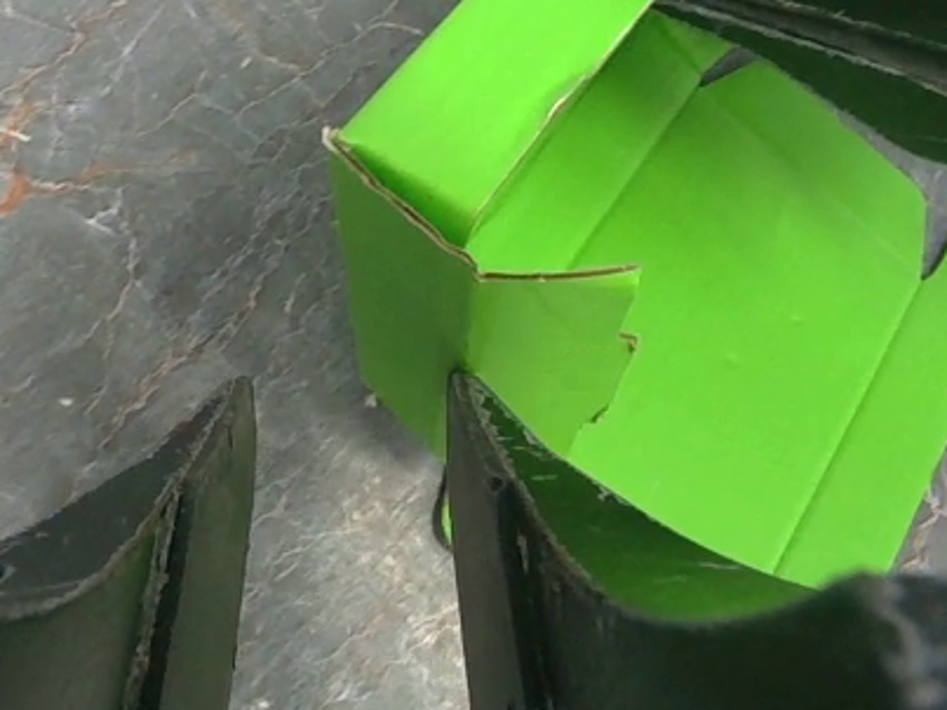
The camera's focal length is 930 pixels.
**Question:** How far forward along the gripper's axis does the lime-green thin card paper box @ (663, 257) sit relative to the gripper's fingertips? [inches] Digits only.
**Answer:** 2.7

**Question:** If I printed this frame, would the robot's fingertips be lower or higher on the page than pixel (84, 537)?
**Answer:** higher

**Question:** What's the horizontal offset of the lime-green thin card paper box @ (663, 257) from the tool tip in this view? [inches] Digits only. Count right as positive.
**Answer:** 3.0

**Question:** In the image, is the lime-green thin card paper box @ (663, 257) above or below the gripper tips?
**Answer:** above

